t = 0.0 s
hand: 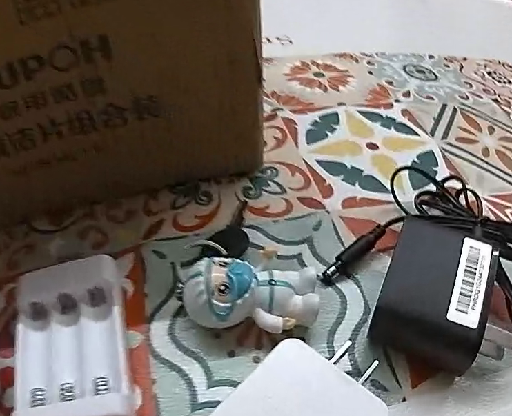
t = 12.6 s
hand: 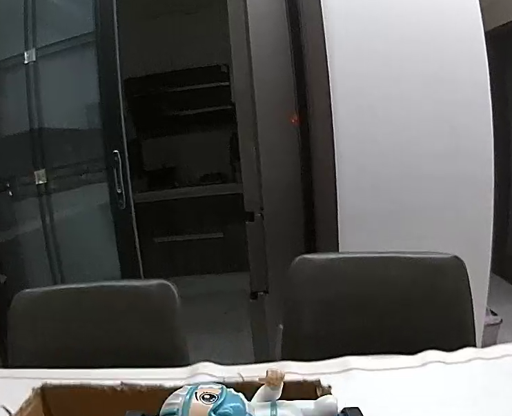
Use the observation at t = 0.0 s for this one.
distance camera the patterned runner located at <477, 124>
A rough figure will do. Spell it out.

Twenty-seven centimetres.

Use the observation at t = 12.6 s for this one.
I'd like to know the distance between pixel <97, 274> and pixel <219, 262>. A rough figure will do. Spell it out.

One hundred eighty centimetres.

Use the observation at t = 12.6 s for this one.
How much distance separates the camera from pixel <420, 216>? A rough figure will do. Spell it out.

One hundred thirty-nine centimetres.

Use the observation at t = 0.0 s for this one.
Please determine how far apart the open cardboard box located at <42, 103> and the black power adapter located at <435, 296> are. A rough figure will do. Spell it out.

Eighteen centimetres.

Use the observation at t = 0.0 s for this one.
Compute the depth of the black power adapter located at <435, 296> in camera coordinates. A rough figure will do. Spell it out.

Fourteen centimetres.

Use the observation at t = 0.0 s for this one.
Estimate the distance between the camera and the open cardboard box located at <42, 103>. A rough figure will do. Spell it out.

Seventeen centimetres.

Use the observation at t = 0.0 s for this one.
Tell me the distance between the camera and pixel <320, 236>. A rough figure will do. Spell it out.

Nineteen centimetres.

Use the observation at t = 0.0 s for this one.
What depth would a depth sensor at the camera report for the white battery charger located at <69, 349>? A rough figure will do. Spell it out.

Fifteen centimetres.

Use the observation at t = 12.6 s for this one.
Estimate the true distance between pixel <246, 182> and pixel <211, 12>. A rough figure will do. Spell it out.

Two hundred nineteen centimetres.

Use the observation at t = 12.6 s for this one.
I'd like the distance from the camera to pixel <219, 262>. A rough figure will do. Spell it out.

Three hundred thirty-three centimetres.

